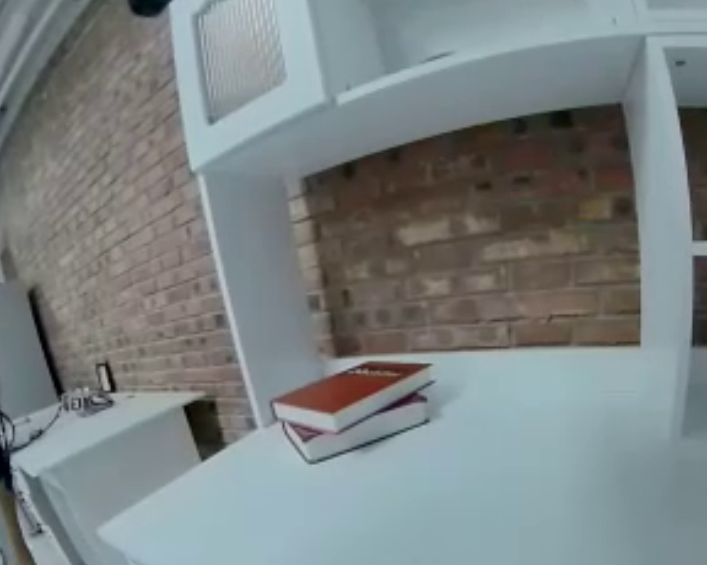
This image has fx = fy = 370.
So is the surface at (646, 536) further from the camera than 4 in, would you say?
Yes
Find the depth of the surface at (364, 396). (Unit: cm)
Around 54.0 cm.
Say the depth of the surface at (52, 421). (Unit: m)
Looks like 1.179 m.
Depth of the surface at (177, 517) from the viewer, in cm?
Roughly 40.4 cm.
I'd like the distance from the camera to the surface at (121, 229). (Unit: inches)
The surface at (121, 229) sits about 54.0 in away.
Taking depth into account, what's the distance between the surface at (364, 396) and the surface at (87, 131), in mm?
Estimated: 1685 mm.
